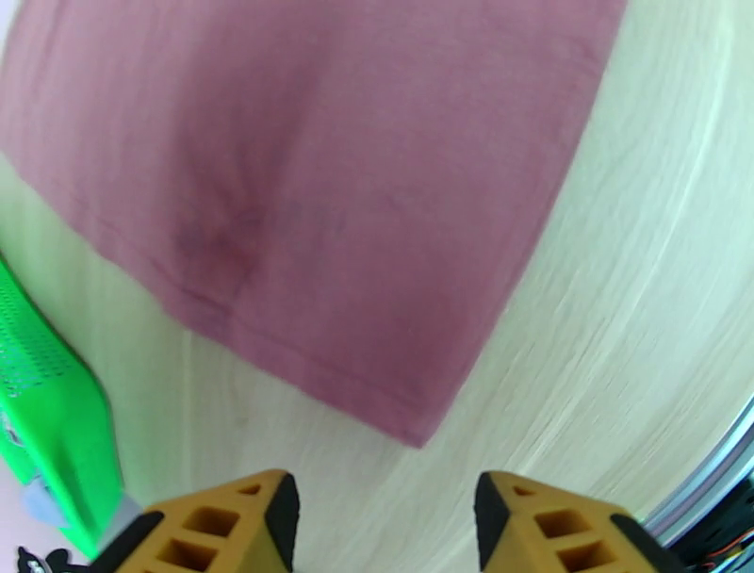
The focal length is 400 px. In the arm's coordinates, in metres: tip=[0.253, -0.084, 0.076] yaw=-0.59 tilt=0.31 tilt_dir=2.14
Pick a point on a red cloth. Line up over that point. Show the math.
Red cloth: pixel (328, 177)
Where the gripper would land: (437, 356)
Offset right in the picture ≈ -0.043 m
Offset up in the picture ≈ 0.068 m
Picture right, in the arm's axes = (cos(yaw), sin(yaw)) = (cos(-0.59), sin(-0.59)) = (0.831, -0.556)
Picture up, in the arm's axes = (-sin(yaw), cos(yaw)) = (0.556, 0.831)
Move = offset right × picture right + offset up × picture up = -0.043 × (0.831, -0.556) + 0.068 × (0.556, 0.831) = (0.002, 0.080) m
Target = tip + move = (0.253, -0.084) + (0.002, 0.080) = (0.255, -0.004) m
Length of the move = √(0.002² + 0.080²) = 0.080 m
Already lined up (within 0.02 m)? 0.080 ≥ 0.02, so no
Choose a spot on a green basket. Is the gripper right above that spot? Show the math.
Green basket: pixel (72, 460)
Where the gripper would land: (437, 356)
Offset right in the picture ≈ -0.235 m
Offset up in the picture ≈ -0.103 m
Picture right, in the arm's axes = (cos(yaw), sin(yaw)) = (cos(-0.59), sin(-0.59)) = (0.831, -0.556)
Picture up, in the arm's axes = (-sin(yaw), cos(yaw)) = (0.556, 0.831)
Move = offset right × picture right + offset up × picture up = -0.235 × (0.831, -0.556) + (-0.103) × (0.556, 0.831) = (-0.253, 0.045) m
Target = tip + move = (0.253, -0.084) + (-0.253, 0.045) = (0.000, -0.039) m
Length of the move = √((-0.253)² + 0.045²) = 0.257 m
Lined up (within 0.02 m)? 0.257 ≥ 0.02, so no
